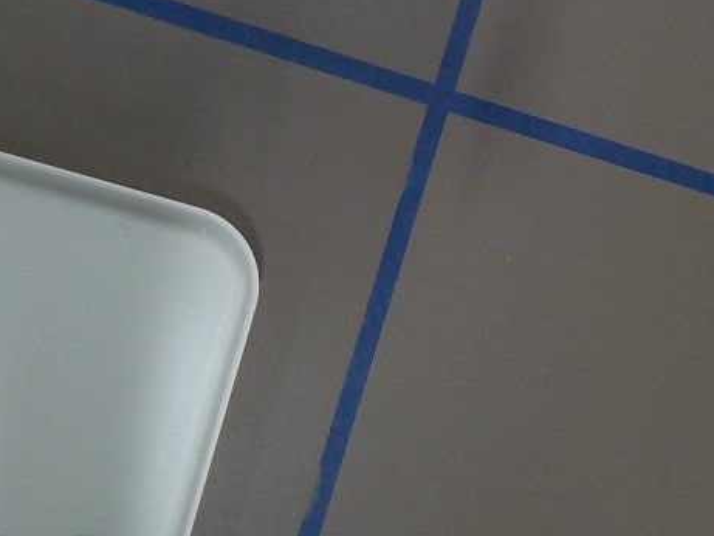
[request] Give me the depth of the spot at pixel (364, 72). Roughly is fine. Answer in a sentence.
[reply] It's 13 inches away.
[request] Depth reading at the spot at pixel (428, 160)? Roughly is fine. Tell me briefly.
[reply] Roughly 13 inches from the viewpoint.
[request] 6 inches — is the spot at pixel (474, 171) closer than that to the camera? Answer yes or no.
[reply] no
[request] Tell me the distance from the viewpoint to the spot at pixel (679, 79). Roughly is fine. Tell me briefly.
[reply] Close to 14 inches.
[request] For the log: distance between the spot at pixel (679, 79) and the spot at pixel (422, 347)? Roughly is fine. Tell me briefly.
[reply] Somewhere around 7 inches.
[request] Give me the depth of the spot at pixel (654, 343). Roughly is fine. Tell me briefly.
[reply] 14 inches or so.
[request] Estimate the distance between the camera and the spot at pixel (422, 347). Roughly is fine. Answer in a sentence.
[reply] Its depth is about 14 inches.
